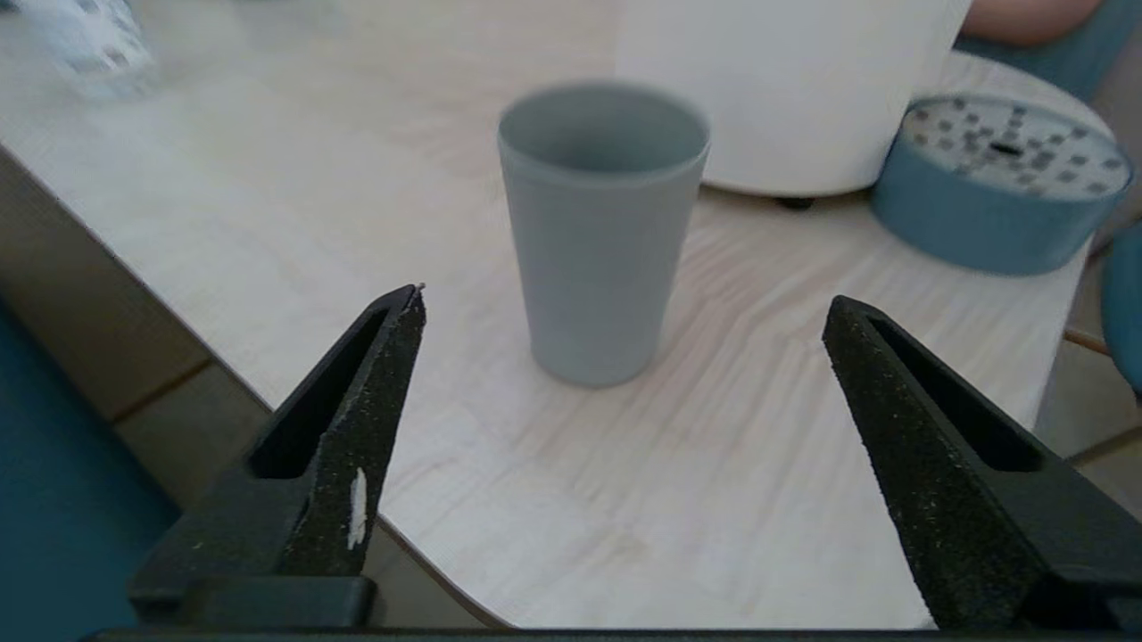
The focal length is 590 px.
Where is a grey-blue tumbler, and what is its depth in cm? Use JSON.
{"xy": [602, 228], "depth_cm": 21.6}
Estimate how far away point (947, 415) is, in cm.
10.1
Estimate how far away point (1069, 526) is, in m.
0.073
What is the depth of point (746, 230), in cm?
37.7
